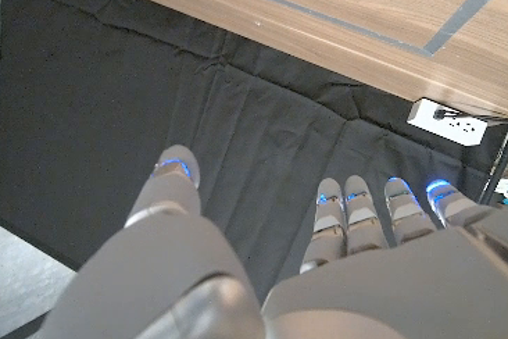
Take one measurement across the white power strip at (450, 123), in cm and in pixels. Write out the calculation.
True size ≈ 15.1 cm
Endpoints: (413, 109), (482, 136)
Apparent size = √((482 - 413)² + (136 - 109)²) = 74 px
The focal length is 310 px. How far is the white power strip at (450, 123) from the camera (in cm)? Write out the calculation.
Distance = focal length · true size / apparent size = 310 · 15.1 / 74 = 63.3 cm
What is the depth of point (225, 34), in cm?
85.9
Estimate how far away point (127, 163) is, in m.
0.99
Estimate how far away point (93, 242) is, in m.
1.04
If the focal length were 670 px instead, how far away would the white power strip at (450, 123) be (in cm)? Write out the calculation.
Distance = focal length · true size / apparent size = 670 · 15.1 / 74 = 136.7 cm
